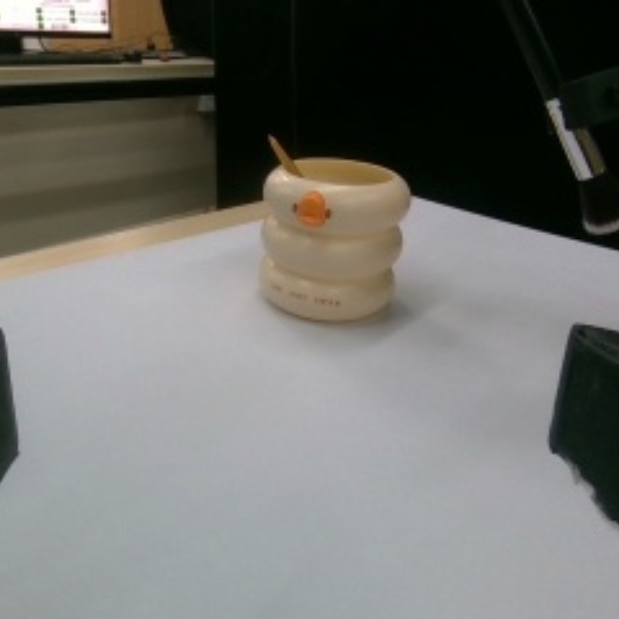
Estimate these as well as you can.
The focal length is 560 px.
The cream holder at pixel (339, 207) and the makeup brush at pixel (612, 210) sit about 14.6cm from each other.
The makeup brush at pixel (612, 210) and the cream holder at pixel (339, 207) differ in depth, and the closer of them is the makeup brush.
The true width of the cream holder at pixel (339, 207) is 9.4cm.
